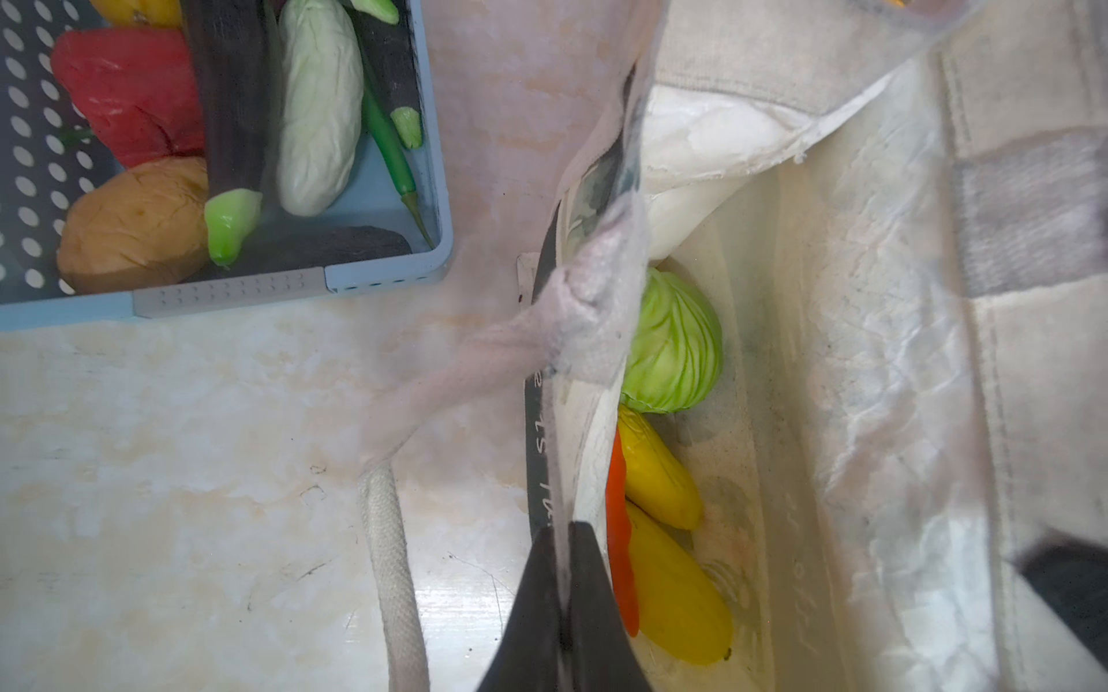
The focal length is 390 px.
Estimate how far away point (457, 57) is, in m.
0.312
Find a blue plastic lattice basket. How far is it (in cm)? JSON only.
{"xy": [384, 273], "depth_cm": 20.0}
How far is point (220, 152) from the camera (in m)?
0.205
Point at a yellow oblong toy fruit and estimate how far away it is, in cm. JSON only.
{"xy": [659, 479], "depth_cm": 21.7}
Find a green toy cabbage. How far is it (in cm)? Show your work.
Pixel: (674, 348)
Endpoints: (664, 413), (692, 285)
Size in the image = sqrt((692 - 664)^2 + (413 - 285)^2) = 131 px
Physical size ≈ 6.7 cm
Distance = focal length * physical size / size in the image = 390 * 6.7 / 131 = 19.9 cm
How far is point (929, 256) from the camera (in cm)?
11.9
